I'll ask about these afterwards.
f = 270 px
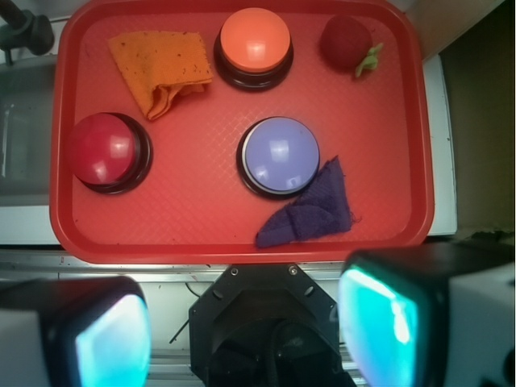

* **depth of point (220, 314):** 26.6 centimeters
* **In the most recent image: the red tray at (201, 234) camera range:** 29.4 centimeters
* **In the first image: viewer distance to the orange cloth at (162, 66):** 26.3 centimeters
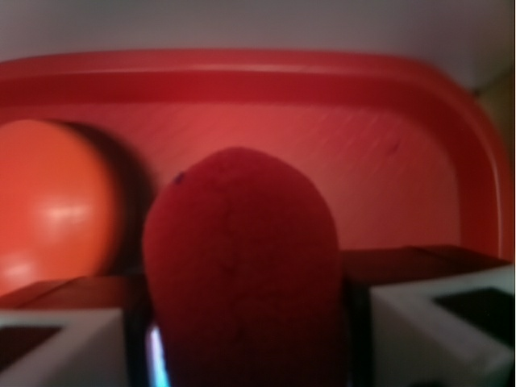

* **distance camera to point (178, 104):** 13.6 centimeters
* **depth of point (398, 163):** 13.7 centimeters
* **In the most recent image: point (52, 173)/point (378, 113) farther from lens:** point (378, 113)
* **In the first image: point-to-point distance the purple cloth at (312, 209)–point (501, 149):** 20.4 centimeters
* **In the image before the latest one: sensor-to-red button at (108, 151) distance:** 26.4 centimeters
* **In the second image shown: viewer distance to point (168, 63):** 12.3 centimeters
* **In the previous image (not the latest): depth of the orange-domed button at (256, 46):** 27.5 centimeters
